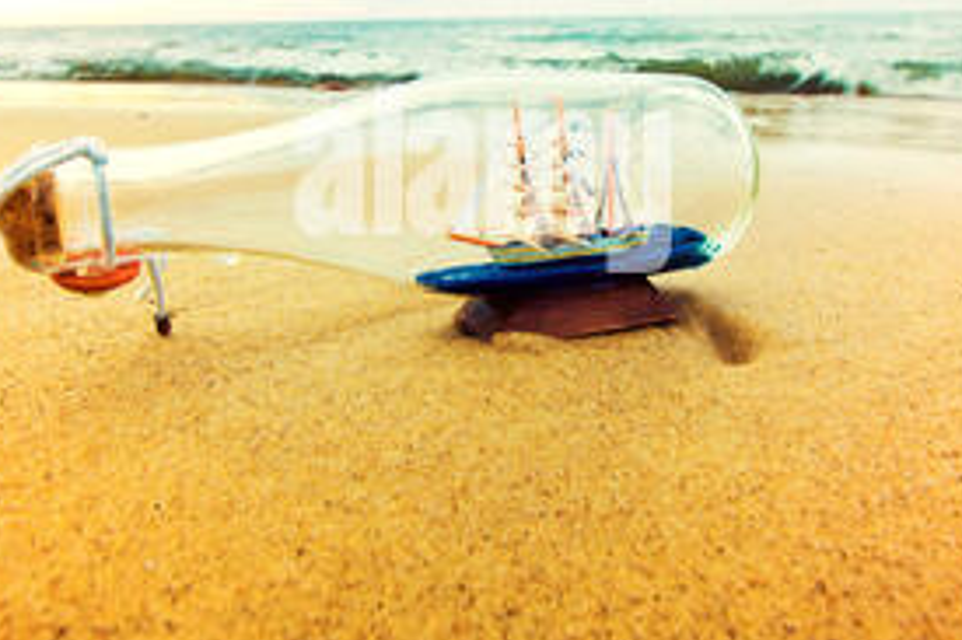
What's the distance to the cork stopper from the camera position? Give it in centimetres. Return JSON. Answer: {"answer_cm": 18.3}
Estimate how far from the lens the bottle lying on sand is. Give it in centimetres. Return JSON. Answer: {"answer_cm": 23.7}
Could you tell me how far apart point (x=61, y=183) and the cork stopper at (x=33, y=222) really are? Give it in centimetres. Return JSON. Answer: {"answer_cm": 1.0}
Would you say point (x=61, y=183) is behind point (x=337, y=243), depth-wise, from the camera's view? Return JSON. Answer: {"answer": false}
If you measured straight from point (x=313, y=145) to the bottle lying on sand at (x=411, y=187) with a ruler, what would you get? Give it in centimetres. Return JSON. Answer: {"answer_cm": 3.3}
Quick one: depth of point (x=309, y=554)? Give it in centimetres. Return JSON. Answer: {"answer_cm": 16.1}
Tell me the distance between point (x=309, y=554) and point (x=337, y=243). Give it in centimetres. Return JSON. Answer: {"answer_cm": 8.2}
Give me the range from the camera to point (x=313, y=145). Give it in centimetres. Return JSON. Answer: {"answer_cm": 21.6}
